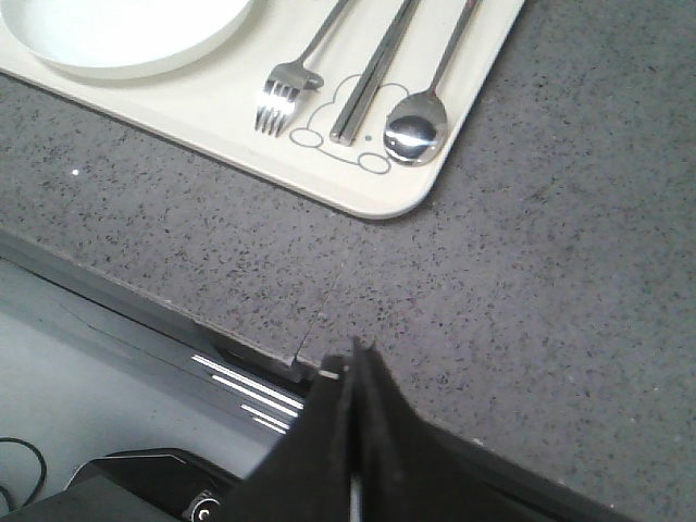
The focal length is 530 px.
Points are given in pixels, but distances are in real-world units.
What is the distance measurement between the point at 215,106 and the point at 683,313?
295mm

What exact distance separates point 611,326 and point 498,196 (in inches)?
3.63

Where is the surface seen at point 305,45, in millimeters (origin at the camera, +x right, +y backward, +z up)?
(-27, -373, 141)

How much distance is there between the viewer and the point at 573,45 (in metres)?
0.367

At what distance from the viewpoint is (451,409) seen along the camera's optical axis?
25.8cm

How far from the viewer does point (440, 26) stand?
0.377m

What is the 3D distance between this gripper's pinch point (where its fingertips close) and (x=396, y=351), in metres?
0.158

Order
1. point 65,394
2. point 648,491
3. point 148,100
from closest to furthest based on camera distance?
point 648,491
point 148,100
point 65,394

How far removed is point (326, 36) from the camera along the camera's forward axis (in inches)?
14.79

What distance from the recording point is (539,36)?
1.219 feet

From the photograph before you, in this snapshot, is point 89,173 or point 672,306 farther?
point 89,173

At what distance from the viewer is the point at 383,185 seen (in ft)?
1.037

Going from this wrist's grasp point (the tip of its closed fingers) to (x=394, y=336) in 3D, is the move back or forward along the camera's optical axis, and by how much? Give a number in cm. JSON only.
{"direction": "forward", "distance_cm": 15.9}

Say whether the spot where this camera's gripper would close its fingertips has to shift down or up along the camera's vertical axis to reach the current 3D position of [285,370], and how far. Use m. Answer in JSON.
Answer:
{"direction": "down", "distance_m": 0.032}

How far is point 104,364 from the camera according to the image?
108.0 cm

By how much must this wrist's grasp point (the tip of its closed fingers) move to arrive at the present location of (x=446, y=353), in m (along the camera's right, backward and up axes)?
(0.048, -0.154, -0.021)

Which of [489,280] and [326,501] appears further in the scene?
[489,280]

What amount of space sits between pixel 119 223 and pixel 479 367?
21.5 centimetres

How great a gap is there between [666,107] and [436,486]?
0.352 meters

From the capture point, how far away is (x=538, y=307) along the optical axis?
0.919ft

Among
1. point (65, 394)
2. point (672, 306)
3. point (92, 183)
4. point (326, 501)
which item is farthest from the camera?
point (65, 394)

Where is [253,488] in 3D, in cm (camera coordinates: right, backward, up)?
(-1.1, -6.8, -3.0)

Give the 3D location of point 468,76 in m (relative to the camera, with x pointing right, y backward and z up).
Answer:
(0.081, -0.353, 0.113)

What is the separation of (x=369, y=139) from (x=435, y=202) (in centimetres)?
5.9

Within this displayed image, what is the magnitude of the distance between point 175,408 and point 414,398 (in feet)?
2.910

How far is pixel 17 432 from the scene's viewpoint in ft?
3.384

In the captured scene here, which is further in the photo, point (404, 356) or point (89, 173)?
point (89, 173)
